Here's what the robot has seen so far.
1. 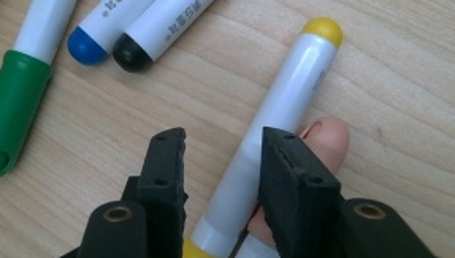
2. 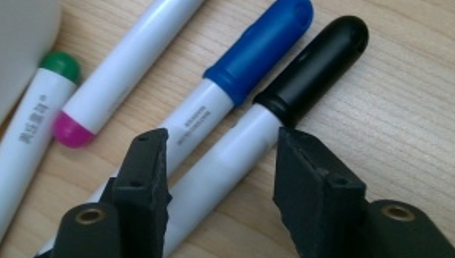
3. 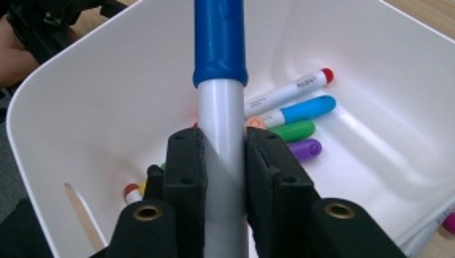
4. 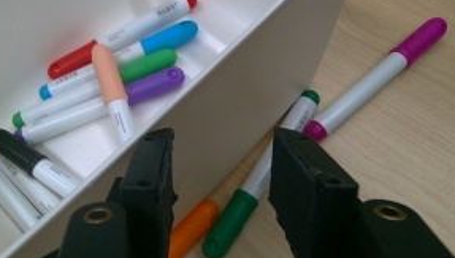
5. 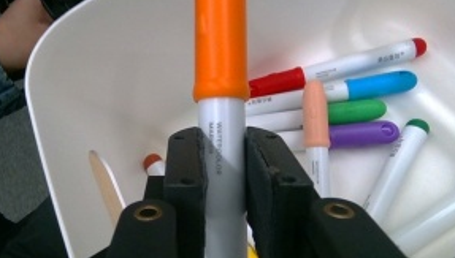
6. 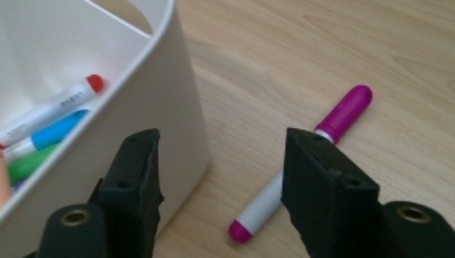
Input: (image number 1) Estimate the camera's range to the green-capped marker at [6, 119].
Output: 11.7 cm
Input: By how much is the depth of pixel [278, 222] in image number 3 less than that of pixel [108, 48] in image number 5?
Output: 11.6 cm
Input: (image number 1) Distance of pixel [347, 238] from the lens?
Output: 6.6 cm
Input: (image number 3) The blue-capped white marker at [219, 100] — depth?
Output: 9.8 cm
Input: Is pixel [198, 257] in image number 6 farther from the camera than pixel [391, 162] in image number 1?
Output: yes
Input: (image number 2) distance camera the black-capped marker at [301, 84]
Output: 11.7 cm
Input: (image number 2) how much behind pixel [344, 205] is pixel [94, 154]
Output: 5.8 cm
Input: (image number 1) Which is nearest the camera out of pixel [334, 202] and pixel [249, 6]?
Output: pixel [334, 202]
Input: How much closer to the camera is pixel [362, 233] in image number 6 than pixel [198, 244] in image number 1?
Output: 3.7 cm
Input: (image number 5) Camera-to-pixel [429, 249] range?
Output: 22.9 cm
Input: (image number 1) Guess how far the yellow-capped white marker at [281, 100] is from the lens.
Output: 12.0 cm
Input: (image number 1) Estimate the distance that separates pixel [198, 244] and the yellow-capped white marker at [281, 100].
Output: 5.6 cm
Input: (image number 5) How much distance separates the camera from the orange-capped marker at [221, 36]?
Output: 9.7 cm
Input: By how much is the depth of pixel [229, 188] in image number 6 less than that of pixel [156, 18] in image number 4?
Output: 4.1 cm
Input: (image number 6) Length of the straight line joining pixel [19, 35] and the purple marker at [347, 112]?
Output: 22.9 cm
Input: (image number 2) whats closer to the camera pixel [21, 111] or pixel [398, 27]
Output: pixel [21, 111]
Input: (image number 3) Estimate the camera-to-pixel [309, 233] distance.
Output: 7.2 cm
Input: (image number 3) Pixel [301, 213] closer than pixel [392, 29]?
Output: yes
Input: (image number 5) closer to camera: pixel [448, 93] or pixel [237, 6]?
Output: pixel [237, 6]
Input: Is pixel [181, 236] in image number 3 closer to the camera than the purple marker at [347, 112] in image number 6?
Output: yes
